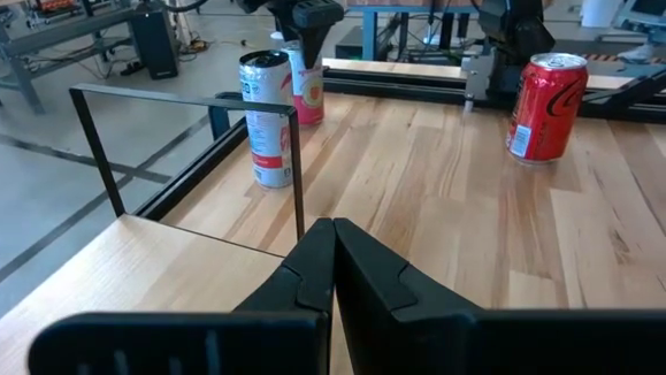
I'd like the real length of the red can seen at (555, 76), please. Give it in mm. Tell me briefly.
around 128mm
